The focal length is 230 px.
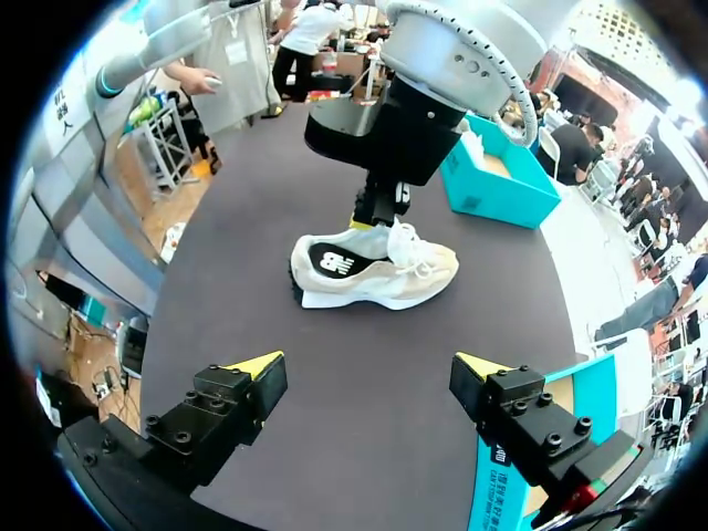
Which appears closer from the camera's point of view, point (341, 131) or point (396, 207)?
point (341, 131)

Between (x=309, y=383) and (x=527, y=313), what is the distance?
1.521ft

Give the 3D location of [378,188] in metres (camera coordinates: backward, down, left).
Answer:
(-0.192, -0.072, -0.007)

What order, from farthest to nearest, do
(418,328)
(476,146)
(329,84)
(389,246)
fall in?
1. (329,84)
2. (476,146)
3. (418,328)
4. (389,246)

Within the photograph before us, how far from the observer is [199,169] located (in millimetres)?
1544

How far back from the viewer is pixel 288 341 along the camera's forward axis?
34.9 cm

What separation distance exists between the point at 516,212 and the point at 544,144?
1.664 metres

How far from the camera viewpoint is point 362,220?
255 millimetres

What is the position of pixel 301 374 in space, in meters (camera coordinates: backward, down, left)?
(-0.327, 0.160, 0.107)

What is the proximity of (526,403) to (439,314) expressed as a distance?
0.357m

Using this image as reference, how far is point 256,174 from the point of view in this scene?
0.522 meters

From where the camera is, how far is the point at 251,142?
59.8cm

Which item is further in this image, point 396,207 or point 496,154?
point 496,154

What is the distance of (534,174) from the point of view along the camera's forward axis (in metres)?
0.540

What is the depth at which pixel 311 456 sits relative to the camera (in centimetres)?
26.5

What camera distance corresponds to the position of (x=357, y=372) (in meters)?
0.341

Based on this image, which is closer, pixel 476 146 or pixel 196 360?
pixel 196 360

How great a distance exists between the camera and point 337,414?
1.002 ft

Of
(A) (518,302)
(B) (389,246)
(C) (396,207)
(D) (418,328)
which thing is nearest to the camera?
(C) (396,207)

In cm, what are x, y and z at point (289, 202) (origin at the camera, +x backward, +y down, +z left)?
(-48.5, -15.5, 18.2)

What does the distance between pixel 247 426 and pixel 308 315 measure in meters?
0.320

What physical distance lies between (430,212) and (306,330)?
1.232 feet

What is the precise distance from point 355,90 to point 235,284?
271.5 cm
